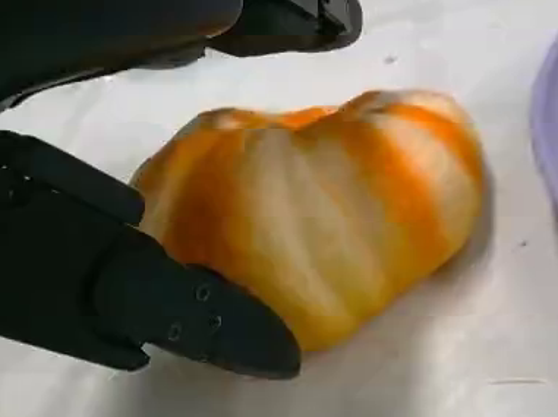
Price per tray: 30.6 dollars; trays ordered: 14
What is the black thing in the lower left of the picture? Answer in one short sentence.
It is a finger of the robot's gripper.
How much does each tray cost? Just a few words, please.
30.6 dollars per tray
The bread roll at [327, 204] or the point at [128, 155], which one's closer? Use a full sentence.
Measured from the camera, the closer of the point at [128, 155] and the bread roll at [327, 204] is the bread roll at [327, 204].
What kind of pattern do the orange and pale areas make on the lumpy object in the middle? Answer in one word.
Stripes
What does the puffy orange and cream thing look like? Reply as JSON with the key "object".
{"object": "bread roll"}
